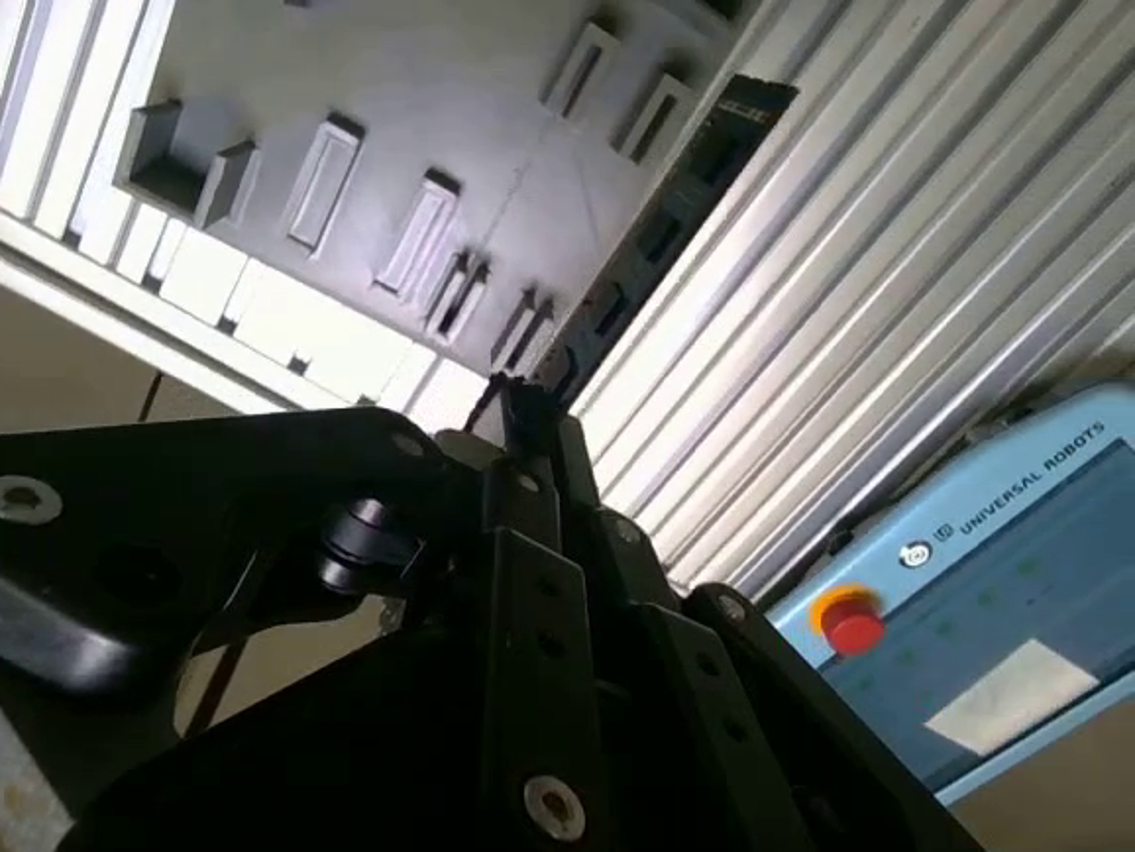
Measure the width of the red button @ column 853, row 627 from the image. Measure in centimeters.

approx. 2.8 cm

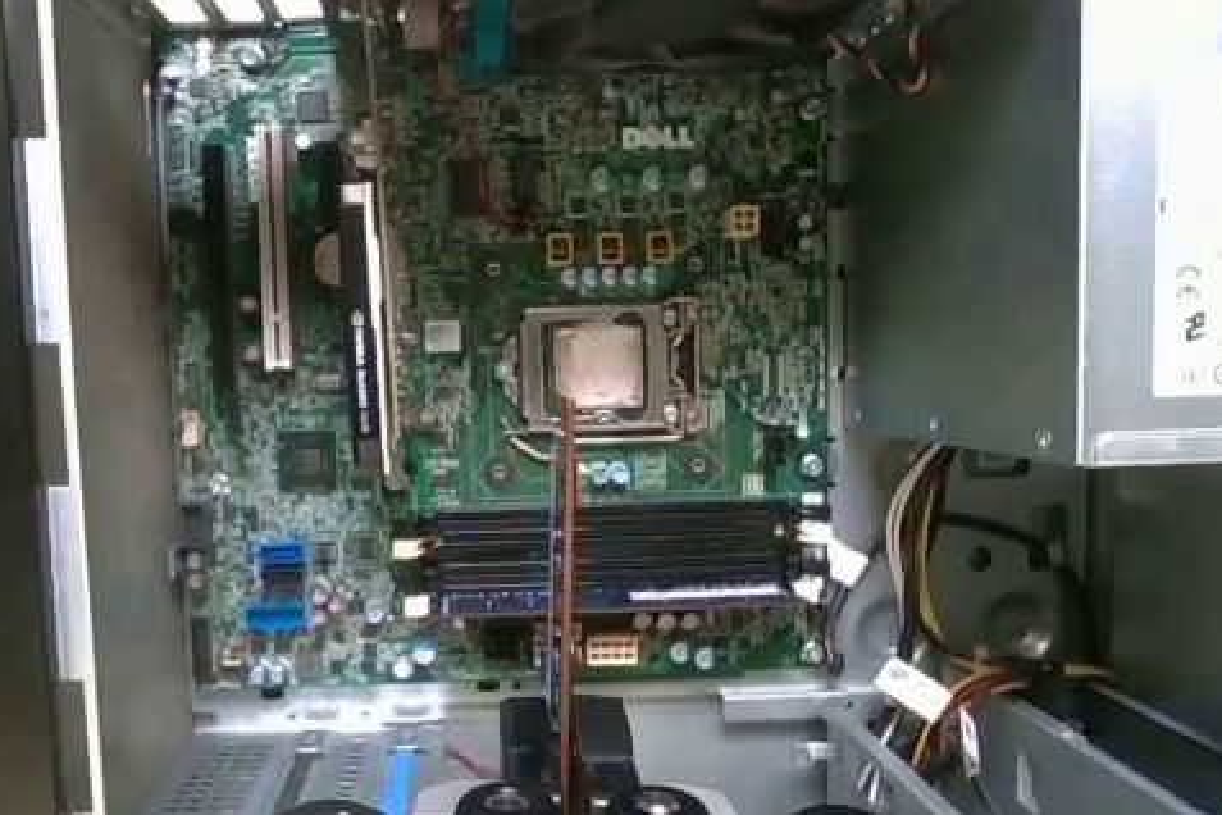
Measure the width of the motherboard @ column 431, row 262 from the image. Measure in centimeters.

approx. 24.3 cm

